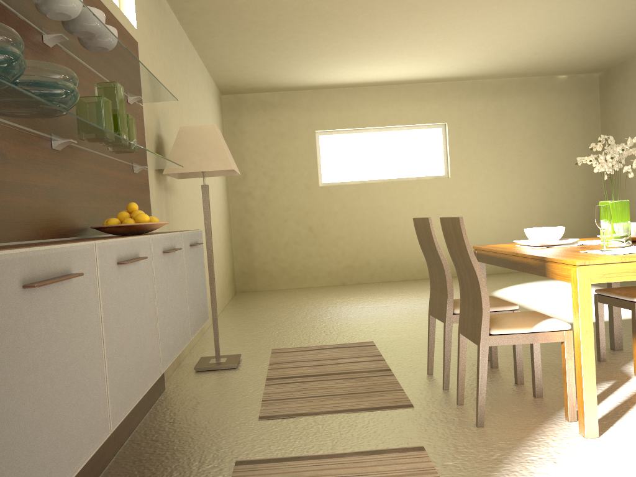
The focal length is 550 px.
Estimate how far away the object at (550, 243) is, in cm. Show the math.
Edge pixels: (515, 243), (577, 242)
Actual size ≈ 37.9 cm
Size in the image = √((577 - 515)² + (243 - 242)²) = 62 px
Distance from the camera = focal length · actual size / size in the image = 550 · 37.9 / 62 = 336.2 cm
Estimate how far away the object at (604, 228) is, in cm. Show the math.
Edge pixels: (602, 201), (604, 250)
Actual size ≈ 24.5 cm
Size in the image = √((604 - 602)² + (250 - 201)²) = 49 px
Distance from the camera = focal length · actual size / size in the image = 550 · 24.5 / 49 = 275.0 cm
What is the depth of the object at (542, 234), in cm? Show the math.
Edge pixels: (524, 233), (564, 231)
Actual size ≈ 24.5 cm
Size in the image = √((564 - 524)² + (233 - 231)²) = 40 px
Distance from the camera = focal length · actual size / size in the image = 550 · 24.5 / 40 = 336.9 cm
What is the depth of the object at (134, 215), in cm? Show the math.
Edge pixels: (103, 222), (158, 218)
Actual size ≈ 24.3 cm
Size in the image = √((158 - 103)² + (222 - 218)²) = 55 px
Distance from the camera = focal length · actual size / size in the image = 550 · 24.3 / 55 = 243.0 cm
